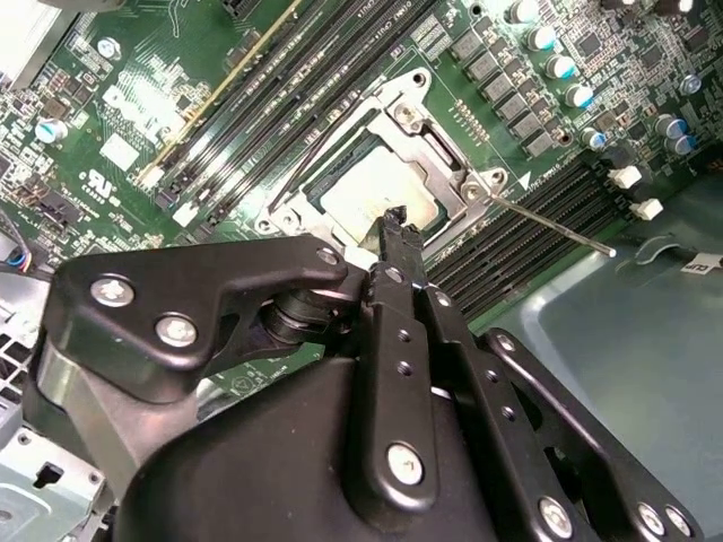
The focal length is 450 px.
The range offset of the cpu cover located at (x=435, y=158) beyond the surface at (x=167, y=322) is 122 mm.
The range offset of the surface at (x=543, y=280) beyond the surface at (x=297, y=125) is 39 mm.
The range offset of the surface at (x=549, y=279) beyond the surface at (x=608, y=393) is 59 mm.
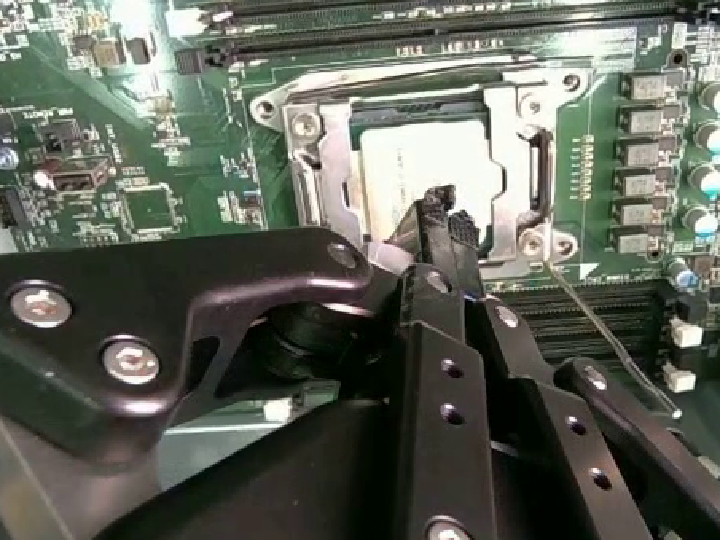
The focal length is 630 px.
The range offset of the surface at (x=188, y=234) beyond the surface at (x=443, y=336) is 115 mm.
